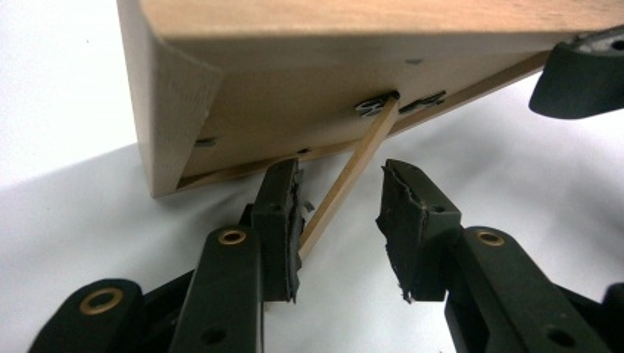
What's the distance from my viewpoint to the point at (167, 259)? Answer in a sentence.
It's about 4.9 inches away.
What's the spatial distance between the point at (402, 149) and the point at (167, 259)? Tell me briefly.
Close to 5.7 inches.
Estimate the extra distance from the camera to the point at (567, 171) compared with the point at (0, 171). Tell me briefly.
by 4.6 inches
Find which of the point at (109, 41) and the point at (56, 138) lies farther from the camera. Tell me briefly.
The point at (109, 41), by depth.
